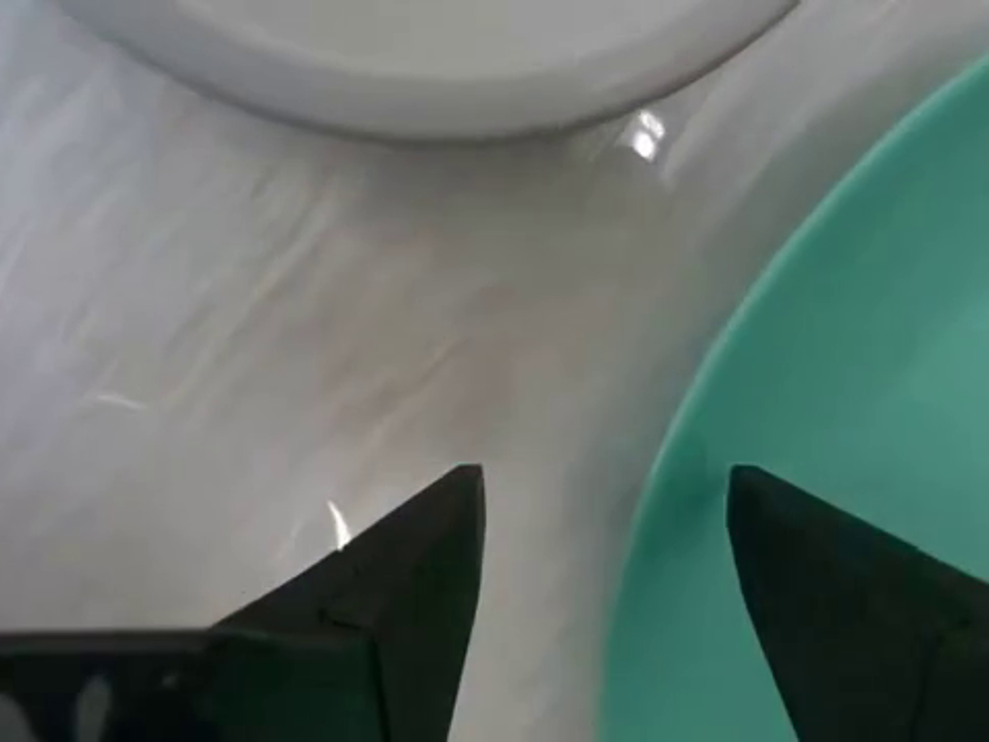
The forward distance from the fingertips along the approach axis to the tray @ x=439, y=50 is 1.7 centimetres.
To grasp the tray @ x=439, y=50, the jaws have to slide left.
